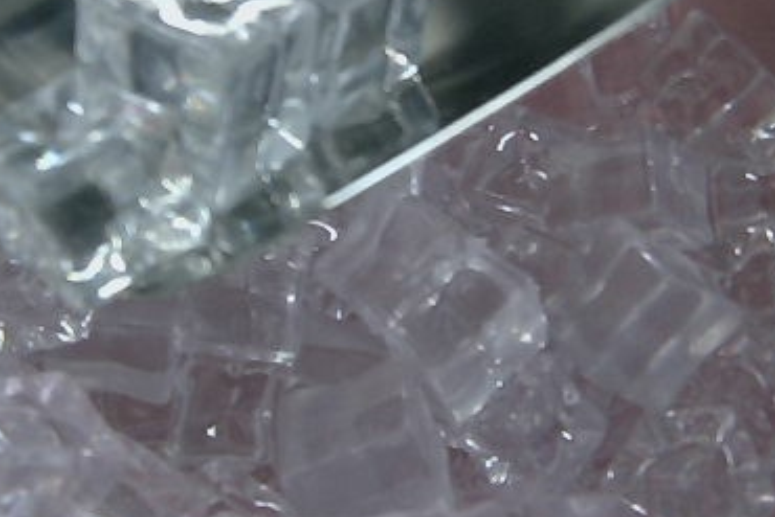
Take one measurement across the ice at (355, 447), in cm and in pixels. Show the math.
Real size ~ 2.7 cm
Edge pixels: (277, 468), (433, 428)
Size in the image = sqrt((433 - 277)**2 + (468 - 428)**2) = 161 px
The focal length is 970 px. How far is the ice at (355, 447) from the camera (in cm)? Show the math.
Distance = focal length * real size / size in the image = 970 * 2.7 / 161 = 16.3 cm
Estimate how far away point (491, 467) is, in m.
0.165
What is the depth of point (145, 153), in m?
0.103
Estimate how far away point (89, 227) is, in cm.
10.4
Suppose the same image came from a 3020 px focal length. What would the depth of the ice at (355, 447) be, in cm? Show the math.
Distance = focal length * real size / size in the image = 3020 * 2.7 / 161 = 50.6 cm
